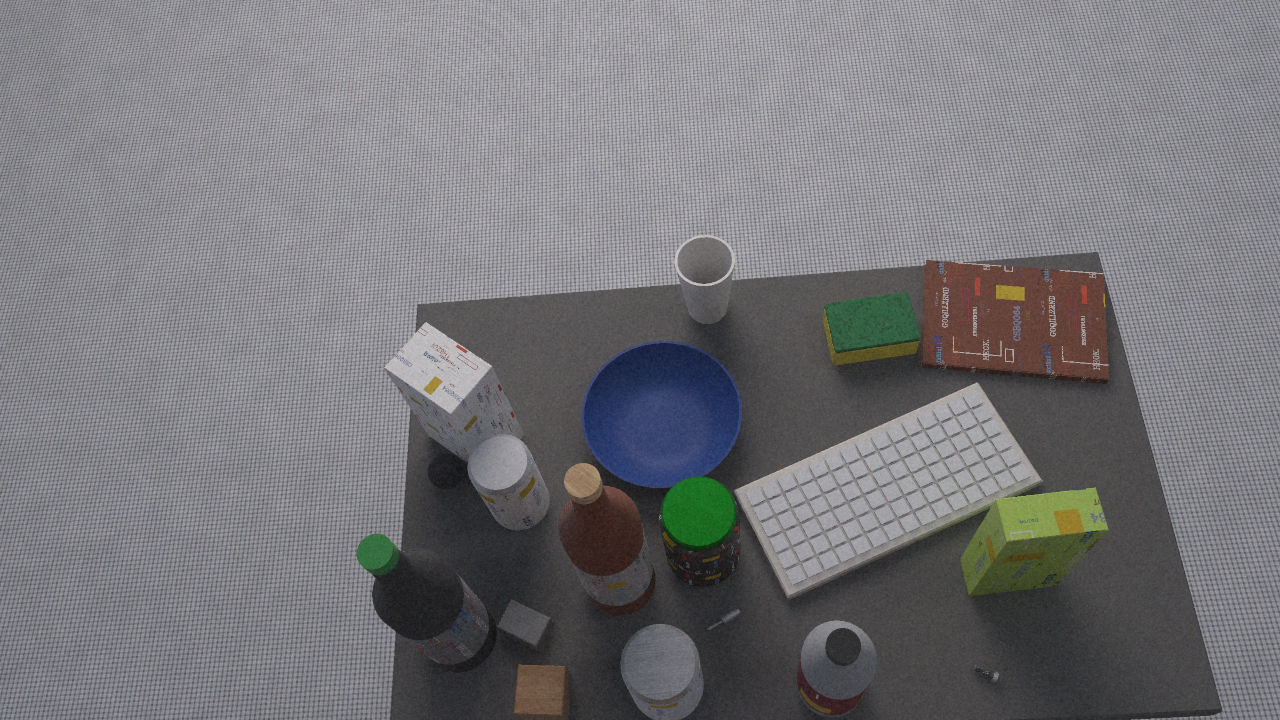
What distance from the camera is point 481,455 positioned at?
3.624ft

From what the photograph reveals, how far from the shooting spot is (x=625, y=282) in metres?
2.111

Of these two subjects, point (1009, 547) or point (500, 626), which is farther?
point (500, 626)

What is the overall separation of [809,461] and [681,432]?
0.147 m

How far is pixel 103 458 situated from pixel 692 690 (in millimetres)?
1478

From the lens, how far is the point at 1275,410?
1.879 meters

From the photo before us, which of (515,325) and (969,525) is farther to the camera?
(515,325)

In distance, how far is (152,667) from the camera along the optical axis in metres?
1.847

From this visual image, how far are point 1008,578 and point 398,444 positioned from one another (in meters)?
1.231

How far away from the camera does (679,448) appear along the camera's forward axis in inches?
47.89

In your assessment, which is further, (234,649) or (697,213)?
(697,213)

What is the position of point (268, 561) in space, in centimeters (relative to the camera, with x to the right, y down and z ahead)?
(-65.5, 35.5, 191.5)

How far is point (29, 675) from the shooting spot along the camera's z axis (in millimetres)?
1859

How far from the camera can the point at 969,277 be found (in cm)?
127.4

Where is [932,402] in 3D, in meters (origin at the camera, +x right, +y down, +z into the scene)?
(0.325, 0.047, 1.206)

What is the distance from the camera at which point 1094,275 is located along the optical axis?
49.63 inches

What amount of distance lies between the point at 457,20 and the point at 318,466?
109.1 centimetres

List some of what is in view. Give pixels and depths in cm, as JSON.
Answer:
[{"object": "bowl", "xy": [661, 413], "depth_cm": 123.8}, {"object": "jar", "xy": [700, 531], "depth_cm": 103.7}]
